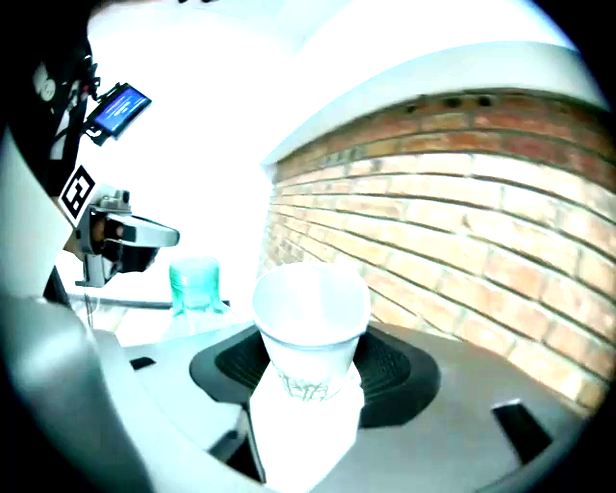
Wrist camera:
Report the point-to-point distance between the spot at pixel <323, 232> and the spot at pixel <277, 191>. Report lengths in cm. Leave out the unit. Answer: 67.1
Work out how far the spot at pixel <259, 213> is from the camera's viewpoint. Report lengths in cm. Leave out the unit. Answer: 117.9
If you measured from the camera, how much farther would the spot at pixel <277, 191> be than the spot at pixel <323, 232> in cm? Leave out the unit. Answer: 50.2
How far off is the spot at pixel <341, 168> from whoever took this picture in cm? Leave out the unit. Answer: 42.6
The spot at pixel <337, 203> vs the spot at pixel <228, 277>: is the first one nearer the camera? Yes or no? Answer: yes
